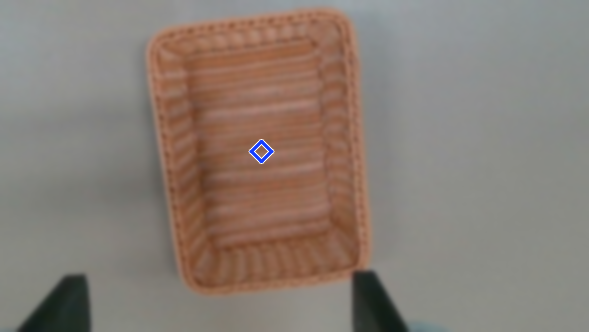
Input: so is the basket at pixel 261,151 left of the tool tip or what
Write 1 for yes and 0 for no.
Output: 0
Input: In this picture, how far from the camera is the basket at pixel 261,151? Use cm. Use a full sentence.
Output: The picture puts the basket at pixel 261,151 at a depth of 60.0 cm.
